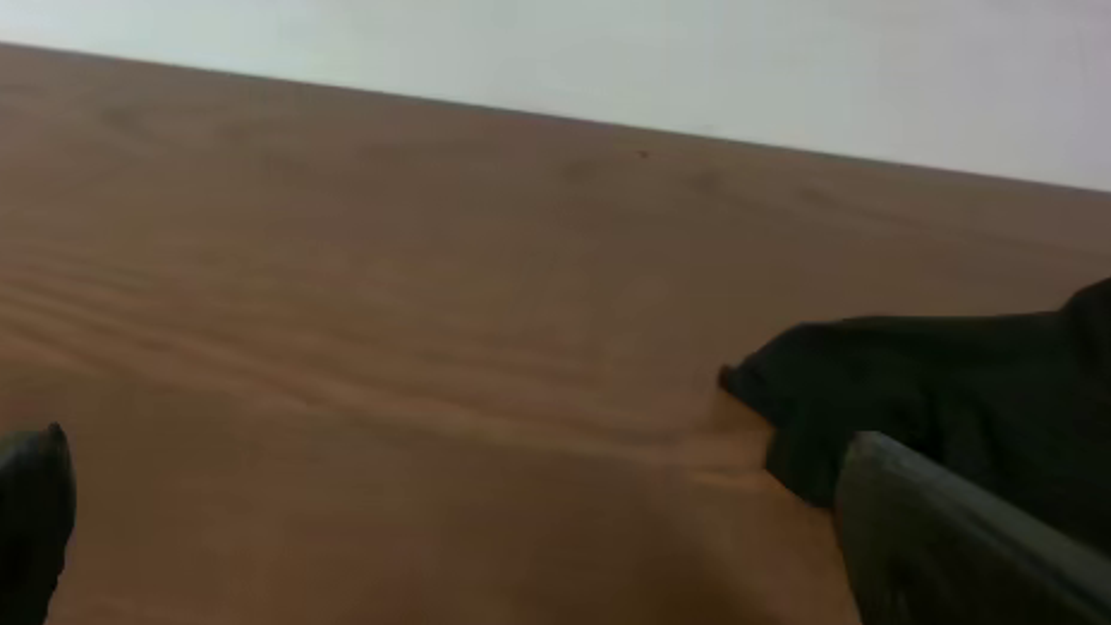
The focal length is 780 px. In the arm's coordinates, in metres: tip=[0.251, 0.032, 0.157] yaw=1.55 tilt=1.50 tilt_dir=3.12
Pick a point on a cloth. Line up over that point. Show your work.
Cloth: at (1059, 403)
Going straight down, the gripper lands: below the picture
Error right in the picture ≈ 0.268 m
Error up in the picture ≈ 0.190 m
Picture right, in the arm's axes = (cos(yaw), sin(yaw)) = (cos(1.55), sin(1.55)) = (0.021, 1.000)
Picture up, in the arm's axes = (-sin(yaw), cos(yaw)) = (-1.000, 0.021)
Move = error right × picture right + error up × picture up = 0.268 × (0.021, 1.000) + 0.190 × (-1.000, 0.021) = (-0.184, 0.272) m
Goal = tip + move = (0.251, 0.032) + (-0.184, 0.272) = (0.067, 0.304) m
Length of the move = √((-0.184)² + 0.272²) = 0.328 m
Already lined up (within 0.02 m)? 0.328 ≥ 0.02, so no
